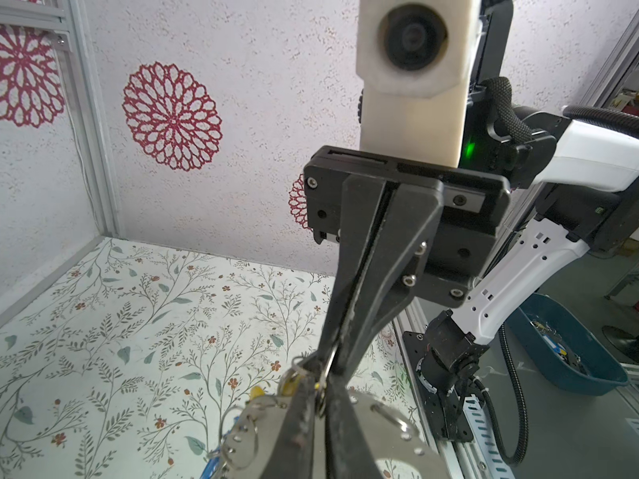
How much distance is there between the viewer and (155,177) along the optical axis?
649mm

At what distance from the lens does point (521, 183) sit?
0.710 ft

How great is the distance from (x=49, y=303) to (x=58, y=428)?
234 millimetres

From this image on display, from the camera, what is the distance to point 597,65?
535mm

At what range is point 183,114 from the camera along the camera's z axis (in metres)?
0.579

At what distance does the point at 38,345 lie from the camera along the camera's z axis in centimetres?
42.4

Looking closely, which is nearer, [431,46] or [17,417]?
[431,46]

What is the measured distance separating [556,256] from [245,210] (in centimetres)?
61.9

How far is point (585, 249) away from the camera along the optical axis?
0.353 m

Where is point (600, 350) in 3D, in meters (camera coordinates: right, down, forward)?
(0.642, 0.237, 0.618)

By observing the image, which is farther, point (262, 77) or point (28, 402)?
point (262, 77)

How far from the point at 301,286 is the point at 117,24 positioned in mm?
610

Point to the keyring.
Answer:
(326, 371)

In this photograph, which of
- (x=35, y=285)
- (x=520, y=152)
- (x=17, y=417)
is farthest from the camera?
(x=35, y=285)

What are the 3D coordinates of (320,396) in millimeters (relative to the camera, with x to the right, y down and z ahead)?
(0, 46, 85)

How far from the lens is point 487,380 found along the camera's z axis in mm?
558

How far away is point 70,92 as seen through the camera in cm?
52.8

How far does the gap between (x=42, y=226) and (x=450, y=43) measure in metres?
0.746
